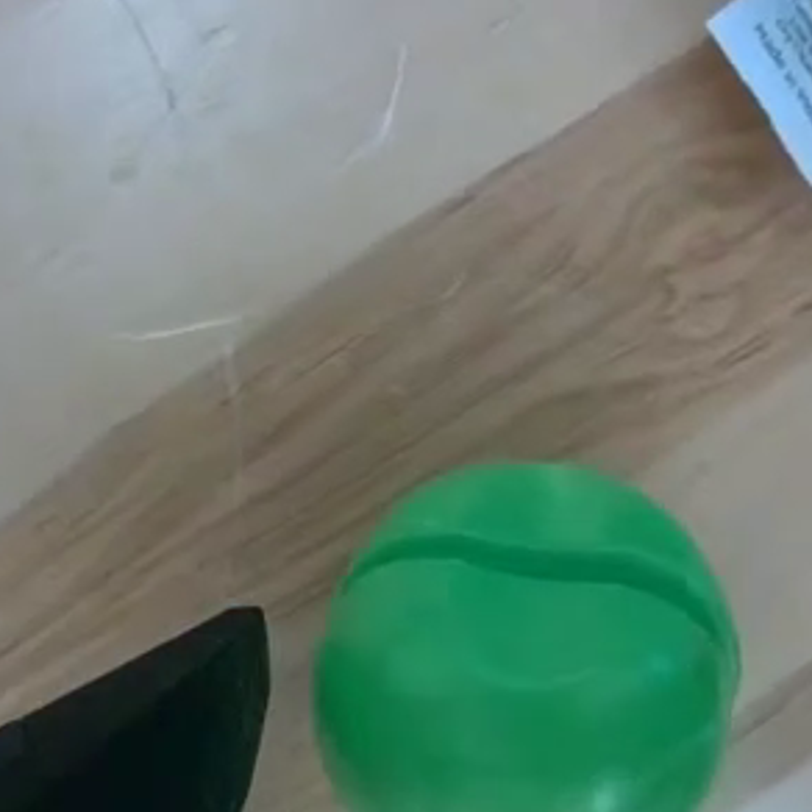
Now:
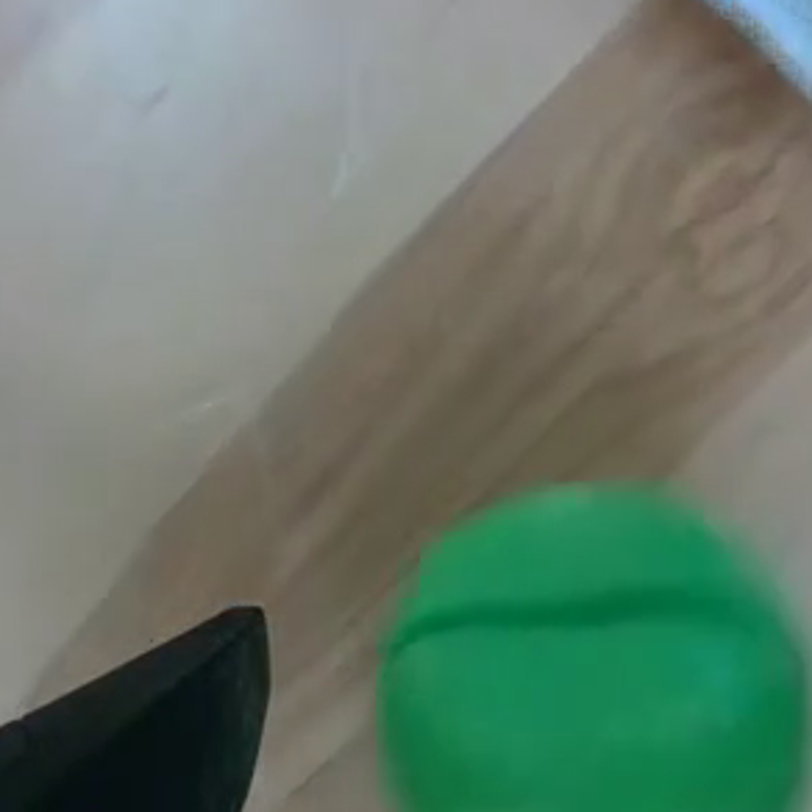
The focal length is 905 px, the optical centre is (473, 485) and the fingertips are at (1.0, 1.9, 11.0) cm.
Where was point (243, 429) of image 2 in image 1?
[219, 359]
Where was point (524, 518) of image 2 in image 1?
[502, 477]
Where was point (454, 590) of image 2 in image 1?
[430, 523]
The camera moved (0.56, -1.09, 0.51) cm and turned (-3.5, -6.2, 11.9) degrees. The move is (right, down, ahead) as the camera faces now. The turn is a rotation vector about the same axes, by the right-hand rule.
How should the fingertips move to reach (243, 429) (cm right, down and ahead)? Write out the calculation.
Same point in image 1: (219, 359)
Lens distortion: small
With the camera's turn undone = (219, 359) rotated by (3.5, 6.2, -11.9) degrees = (294, 351)
Parallax in y = 351 - 429 = -78 px
Pixels from centre = 351 - 485 = -134 px
Depth = (focal length * move down - pixels from centre * move ahead) / parallax = (905 * (-1.09) - (-134) * 0.51) / (-78) = (-986.45 - (-68.34)) / (-78) = -918.11 / (-78) = 11.8 cm
Right of the camera = (x - centre x) * depth / focal length = (243 - 473) * 11.8 / 905 = -3.0 cm
Down from the camera = (y - centre y) * depth / focal length = (429 - 485) * 11.8 / 905 = -0.7 cm
From the fingertips = (right, down, depth) - fingertips = (-3.0, -0.7, 11.8) - (1.0, 1.9, 11.0) = (-4.0, -2.6, 0.8) cm
Between the fingers? no
